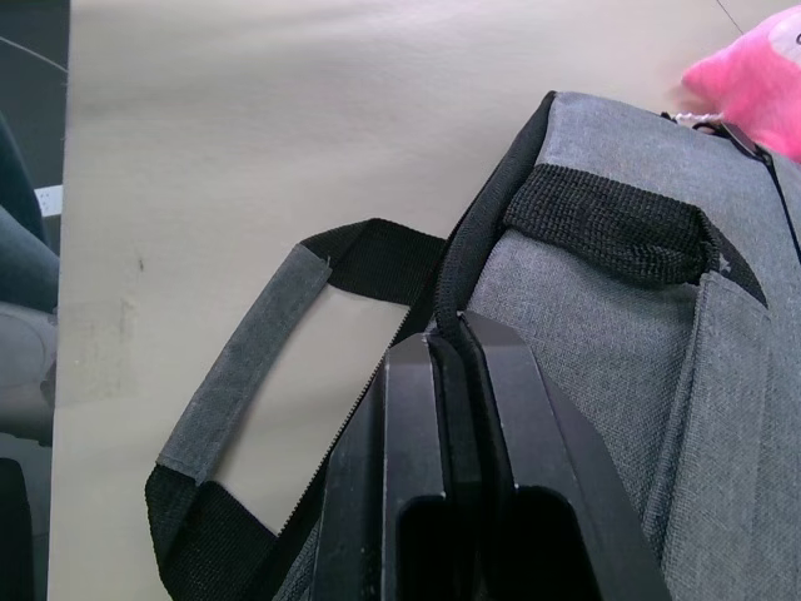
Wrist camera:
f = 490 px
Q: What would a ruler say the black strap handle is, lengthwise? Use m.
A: 0.05
